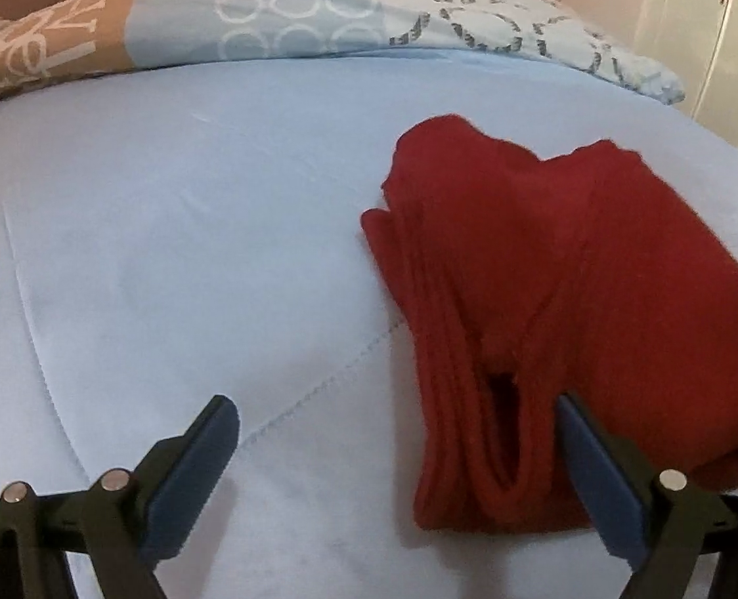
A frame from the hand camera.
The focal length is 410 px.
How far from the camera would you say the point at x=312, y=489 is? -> approximately 15.4 cm
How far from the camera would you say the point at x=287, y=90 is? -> approximately 48.5 cm
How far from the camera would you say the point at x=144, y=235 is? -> approximately 26.0 cm
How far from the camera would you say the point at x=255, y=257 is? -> approximately 24.9 cm
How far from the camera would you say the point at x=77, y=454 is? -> approximately 14.7 cm
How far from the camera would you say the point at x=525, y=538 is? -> approximately 13.9 cm
